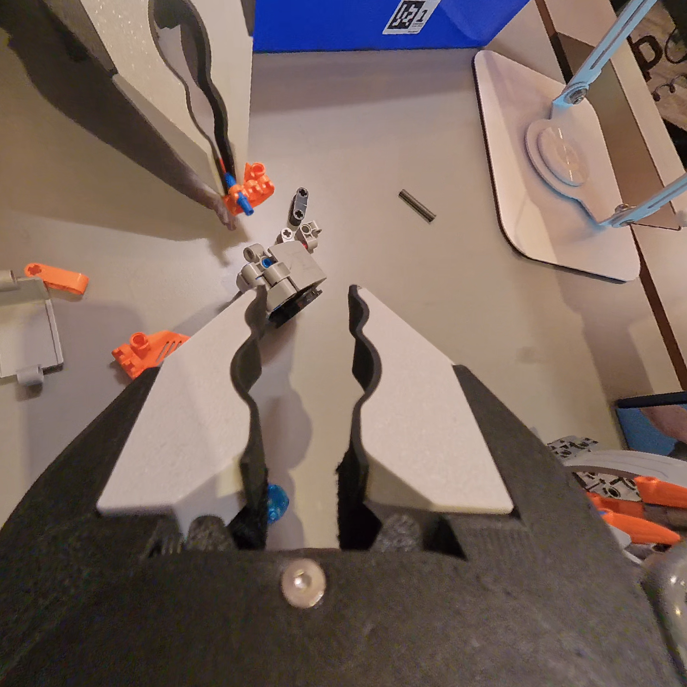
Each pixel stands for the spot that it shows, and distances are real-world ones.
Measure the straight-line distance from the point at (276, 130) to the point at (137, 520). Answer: 24.6cm
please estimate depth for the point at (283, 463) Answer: 18.7cm
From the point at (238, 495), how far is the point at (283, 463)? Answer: 12.0cm
